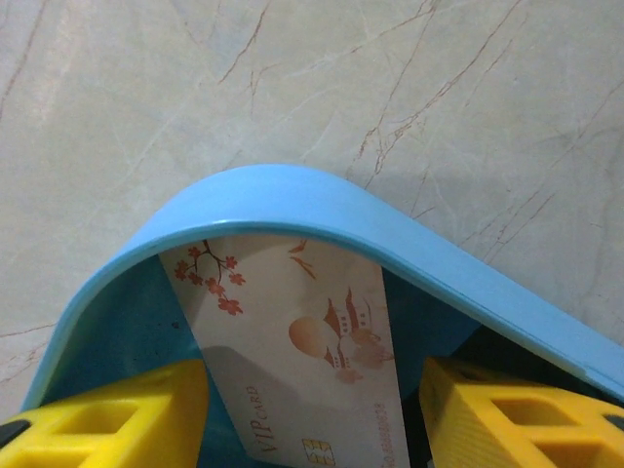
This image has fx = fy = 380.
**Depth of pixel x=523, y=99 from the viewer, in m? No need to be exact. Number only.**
0.09

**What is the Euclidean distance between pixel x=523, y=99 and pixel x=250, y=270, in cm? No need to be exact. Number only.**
8

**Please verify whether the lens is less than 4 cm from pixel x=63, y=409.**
No

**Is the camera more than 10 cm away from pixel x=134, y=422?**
No

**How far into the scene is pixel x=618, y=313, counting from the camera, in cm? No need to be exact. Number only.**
12

